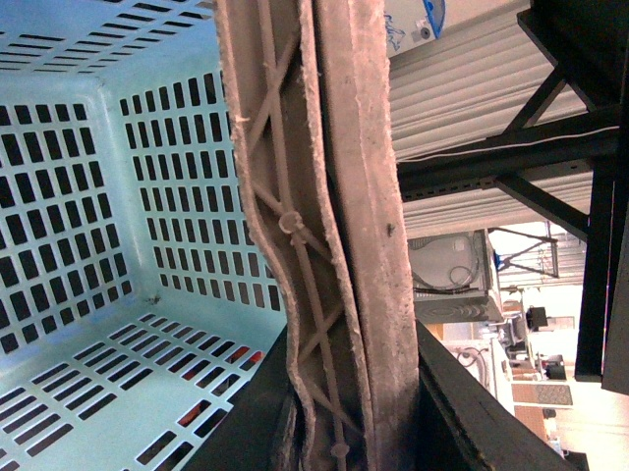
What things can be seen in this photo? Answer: A pale slotted plastic basket, a long brown ribbed piece with black parts at its base, dark metal beams, white panels and some equipment in the background.
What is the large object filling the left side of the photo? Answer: A pale blue-green plastic basket with slots
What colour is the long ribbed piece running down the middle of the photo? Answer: The long ribbed piece is brown.
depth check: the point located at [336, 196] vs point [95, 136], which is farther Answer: point [95, 136]
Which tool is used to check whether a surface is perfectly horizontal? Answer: A spirit level
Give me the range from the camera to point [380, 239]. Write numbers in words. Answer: seven centimetres
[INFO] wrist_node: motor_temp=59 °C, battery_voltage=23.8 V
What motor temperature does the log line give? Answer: 59 °C
